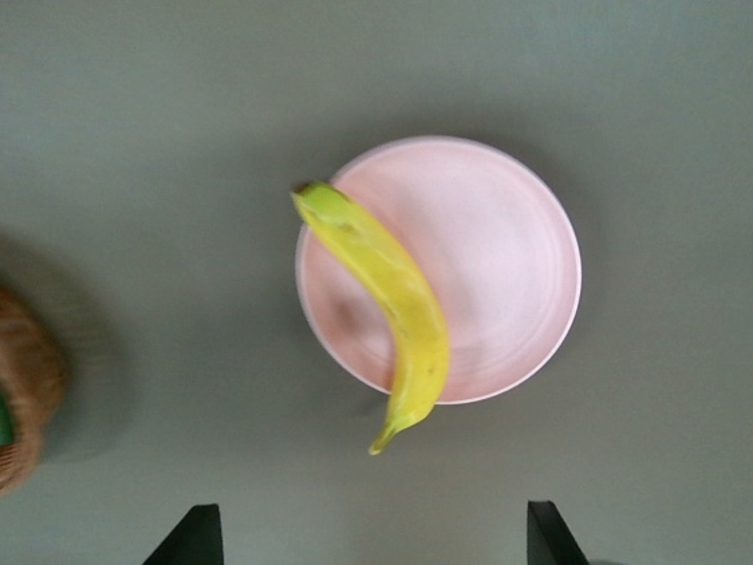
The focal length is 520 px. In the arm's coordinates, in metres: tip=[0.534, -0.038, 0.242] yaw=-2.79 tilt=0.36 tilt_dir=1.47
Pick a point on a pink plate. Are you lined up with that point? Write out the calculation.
Pink plate: pixel (484, 228)
Spot straight below the gripper: (443, 267)
Gap right in the image: about 0.028 m
Gap up in the image: about 0.030 m
Image right, in the arm's axes = (cos(yaw), sin(yaw)) = (cos(-2.79), sin(-2.79)) = (-0.939, -0.344)
Image up, in the arm's axes = (-sin(yaw), cos(yaw)) = (0.344, -0.939)
Move = gap right * image right + gap up * image up = 0.028 * (-0.939, -0.344) + 0.030 * (0.344, -0.939) = (-0.016, -0.038) m
Goal = tip + move = (0.534, -0.038) + (-0.016, -0.038) = (0.518, -0.076) m
Distance to move = sqrt((-0.016)^2 + (-0.038)^2) = 0.041 m
Lined up (within 0.02 m)? 0.041 >= 0.02, so no
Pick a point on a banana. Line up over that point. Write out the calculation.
Banana: pixel (359, 241)
Spot straight below the gripper: (443, 267)
Gap right in the image: about -0.050 m
Gap up in the image: about 0.032 m
Image right, in the arm's axes = (cos(yaw), sin(yaw)) = (cos(-2.79), sin(-2.79)) = (-0.939, -0.344)
Image up, in the arm's axes = (-sin(yaw), cos(yaw)) = (0.344, -0.939)
Move = gap right * image right + gap up * image up = -0.050 * (-0.939, -0.344) + 0.032 * (0.344, -0.939) = (0.058, -0.013) m
Goal = tip + move = (0.534, -0.038) + (0.058, -0.013) = (0.592, -0.051) m
Distance to move = sqrt(0.058^2 + (-0.013)^2) = 0.059 m
Lined up before the move (within 0.02 m)? 0.059 >= 0.02, so no
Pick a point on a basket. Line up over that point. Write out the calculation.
Basket: pixel (20, 355)
Spot straight below the gripper: (443, 267)
Gap right in the image: about -0.331 m
Gap up in the image: about -0.069 m
Image right, in the arm's axes = (cos(yaw), sin(yaw)) = (cos(-2.79), sin(-2.79)) = (-0.939, -0.344)
Image up, in the arm's axes = (-sin(yaw), cos(yaw)) = (0.344, -0.939)
Move = gap right * image right + gap up * image up = -0.331 * (-0.939, -0.344) + (-0.069) * (0.344, -0.939) = (0.287, 0.179) m
Goal = tip + move = (0.534, -0.038) + (0.287, 0.179) = (0.821, 0.141) m
Distance to move = sqrt(0.287^2 + 0.179^2) = 0.338 m
Lined up before the move (within 0.02 m)? 0.338 >= 0.02, so no
